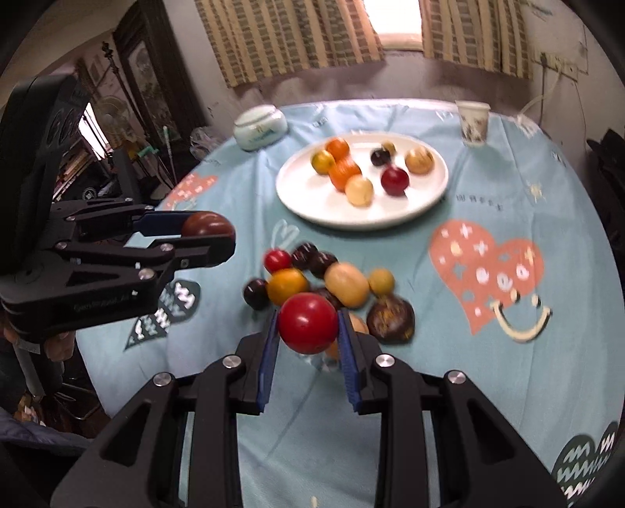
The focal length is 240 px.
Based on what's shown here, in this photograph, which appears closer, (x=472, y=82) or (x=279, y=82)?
(x=472, y=82)

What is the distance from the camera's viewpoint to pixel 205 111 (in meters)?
1.393

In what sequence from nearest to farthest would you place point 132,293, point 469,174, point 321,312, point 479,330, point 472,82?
point 132,293, point 321,312, point 479,330, point 469,174, point 472,82

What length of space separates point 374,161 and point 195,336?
0.359 meters

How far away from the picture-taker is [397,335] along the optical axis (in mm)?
184

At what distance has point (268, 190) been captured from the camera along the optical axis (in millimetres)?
395

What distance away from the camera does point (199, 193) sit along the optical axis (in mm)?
468

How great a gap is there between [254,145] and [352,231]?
37.6cm

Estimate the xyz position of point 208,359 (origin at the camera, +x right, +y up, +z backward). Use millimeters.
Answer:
(-110, -114, -228)

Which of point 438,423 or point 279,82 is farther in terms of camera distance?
point 279,82

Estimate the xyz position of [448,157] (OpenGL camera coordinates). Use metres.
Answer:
(0.240, 0.168, -0.340)

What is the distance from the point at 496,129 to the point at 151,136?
217.2 cm

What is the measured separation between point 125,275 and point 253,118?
52.8 cm

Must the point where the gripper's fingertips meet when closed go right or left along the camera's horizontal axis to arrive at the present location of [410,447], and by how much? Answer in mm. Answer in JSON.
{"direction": "right", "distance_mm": 23}

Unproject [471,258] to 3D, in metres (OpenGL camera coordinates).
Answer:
(0.178, -0.004, -0.221)

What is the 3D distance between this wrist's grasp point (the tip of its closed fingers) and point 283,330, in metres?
0.027

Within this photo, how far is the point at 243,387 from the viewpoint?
0.066m

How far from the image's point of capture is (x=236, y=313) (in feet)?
0.851

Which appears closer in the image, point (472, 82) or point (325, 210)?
point (325, 210)

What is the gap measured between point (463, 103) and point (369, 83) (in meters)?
0.772

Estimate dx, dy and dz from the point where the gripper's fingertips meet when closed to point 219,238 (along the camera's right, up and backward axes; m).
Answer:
(-0.055, 0.046, -0.006)

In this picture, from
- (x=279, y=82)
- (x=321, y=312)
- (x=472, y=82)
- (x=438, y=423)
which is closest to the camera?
(x=438, y=423)

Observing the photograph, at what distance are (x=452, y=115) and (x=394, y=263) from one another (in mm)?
468

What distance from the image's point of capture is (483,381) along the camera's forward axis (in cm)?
14.7

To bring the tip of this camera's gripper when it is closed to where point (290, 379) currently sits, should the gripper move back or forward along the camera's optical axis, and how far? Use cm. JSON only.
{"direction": "forward", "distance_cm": 7.0}

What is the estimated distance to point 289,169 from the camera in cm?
37.8

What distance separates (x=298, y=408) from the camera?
0.180 m
